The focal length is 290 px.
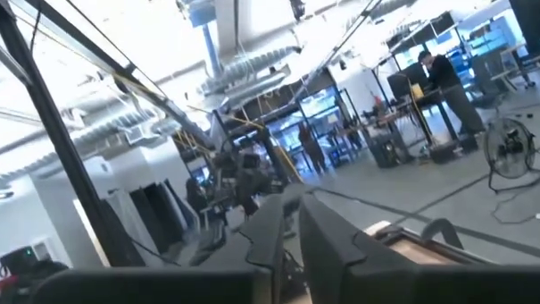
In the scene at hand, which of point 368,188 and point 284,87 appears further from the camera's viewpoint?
point 284,87

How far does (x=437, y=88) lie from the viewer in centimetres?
443.4

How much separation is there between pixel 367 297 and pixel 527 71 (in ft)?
18.753

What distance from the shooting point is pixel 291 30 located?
474.5cm

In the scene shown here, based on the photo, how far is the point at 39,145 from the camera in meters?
4.106

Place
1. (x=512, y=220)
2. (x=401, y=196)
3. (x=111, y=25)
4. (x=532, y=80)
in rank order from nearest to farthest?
(x=512, y=220)
(x=111, y=25)
(x=401, y=196)
(x=532, y=80)

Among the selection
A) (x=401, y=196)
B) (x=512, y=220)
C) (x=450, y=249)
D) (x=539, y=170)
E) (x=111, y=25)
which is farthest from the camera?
(x=401, y=196)

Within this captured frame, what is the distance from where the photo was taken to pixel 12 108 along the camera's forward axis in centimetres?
360.9

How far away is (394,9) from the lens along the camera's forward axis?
4948mm

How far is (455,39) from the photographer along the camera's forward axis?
467.6 cm

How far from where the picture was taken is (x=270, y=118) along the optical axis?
17.796 feet

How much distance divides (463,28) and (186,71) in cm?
441.5

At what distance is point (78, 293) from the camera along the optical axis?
0.034 meters

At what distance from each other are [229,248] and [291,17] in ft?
15.885

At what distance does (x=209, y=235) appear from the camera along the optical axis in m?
1.580

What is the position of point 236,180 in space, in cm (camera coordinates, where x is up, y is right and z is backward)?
(-7.1, -8.4, -73.1)

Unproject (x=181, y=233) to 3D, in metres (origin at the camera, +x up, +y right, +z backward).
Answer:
(-1.488, -1.611, -5.208)

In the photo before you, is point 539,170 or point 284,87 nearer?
point 539,170

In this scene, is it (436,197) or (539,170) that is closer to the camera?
(539,170)

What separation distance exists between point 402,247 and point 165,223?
5076 mm

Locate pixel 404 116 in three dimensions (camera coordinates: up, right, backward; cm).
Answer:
(61.8, 236.7, -513.0)

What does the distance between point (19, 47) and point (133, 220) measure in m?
4.937

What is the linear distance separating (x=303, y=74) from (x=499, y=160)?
10.865 feet
